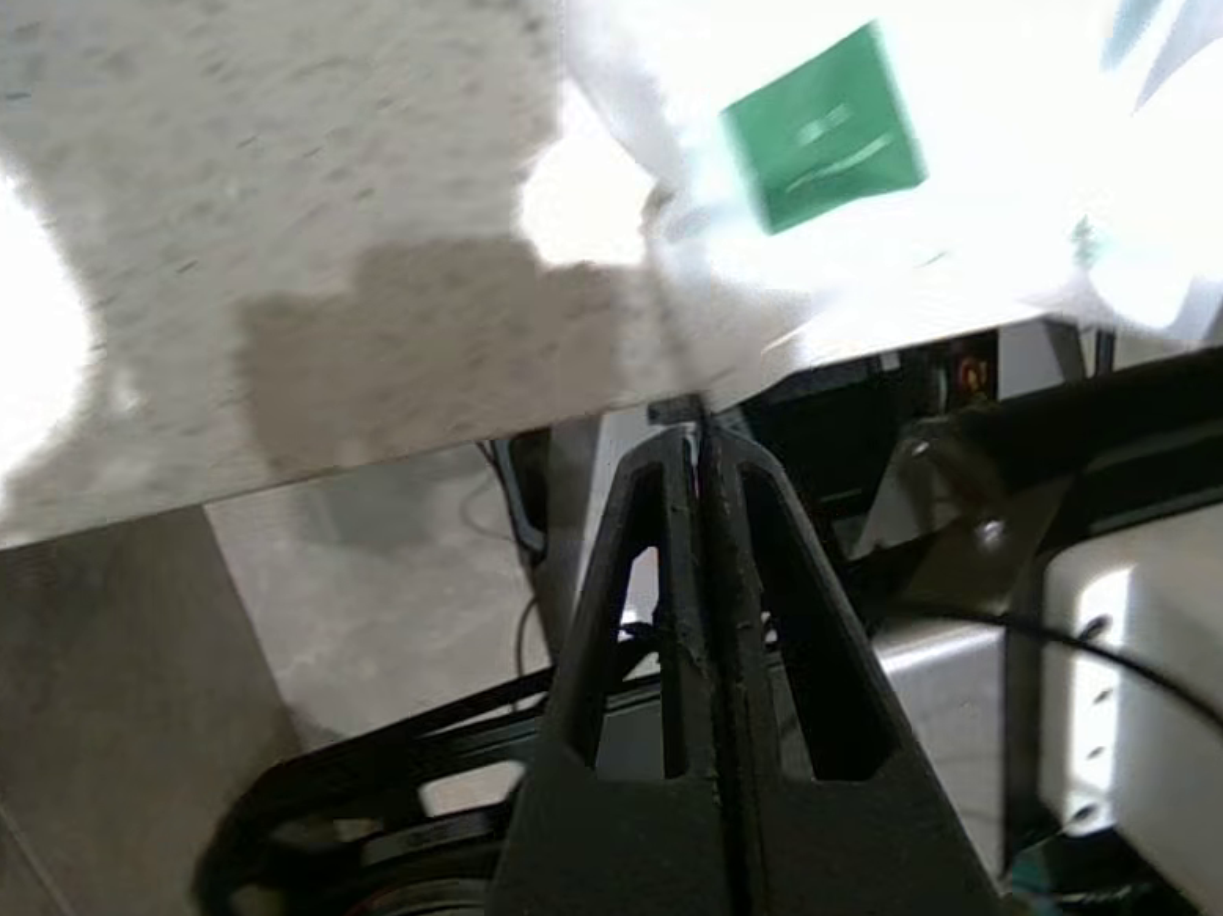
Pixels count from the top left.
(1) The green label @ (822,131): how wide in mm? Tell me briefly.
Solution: The green label @ (822,131): about 29 mm.
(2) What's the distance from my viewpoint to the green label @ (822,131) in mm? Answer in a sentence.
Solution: That's 174 mm.
